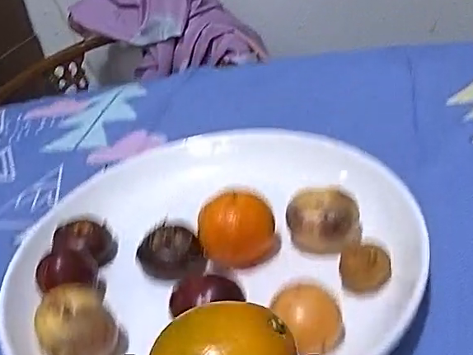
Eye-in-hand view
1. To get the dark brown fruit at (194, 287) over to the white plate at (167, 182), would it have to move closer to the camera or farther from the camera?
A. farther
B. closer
A
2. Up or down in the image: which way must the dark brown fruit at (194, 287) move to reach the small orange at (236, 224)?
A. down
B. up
B
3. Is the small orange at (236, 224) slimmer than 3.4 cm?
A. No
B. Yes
A
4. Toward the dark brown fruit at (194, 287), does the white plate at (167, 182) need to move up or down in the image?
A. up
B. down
B
